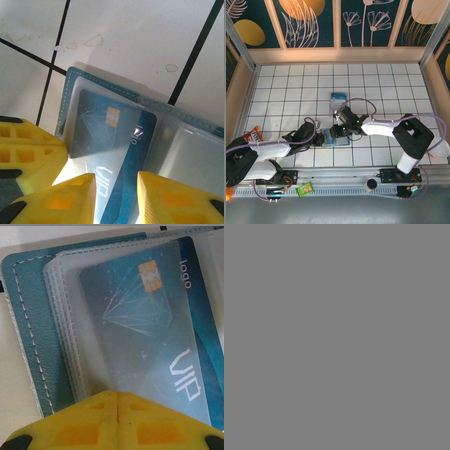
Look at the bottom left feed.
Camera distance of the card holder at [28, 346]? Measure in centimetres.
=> about 8.9 centimetres
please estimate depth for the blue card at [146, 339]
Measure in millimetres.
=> about 103 millimetres
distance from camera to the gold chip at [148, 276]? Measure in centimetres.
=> about 10.4 centimetres
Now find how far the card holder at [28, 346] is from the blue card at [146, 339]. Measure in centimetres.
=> about 4.2 centimetres
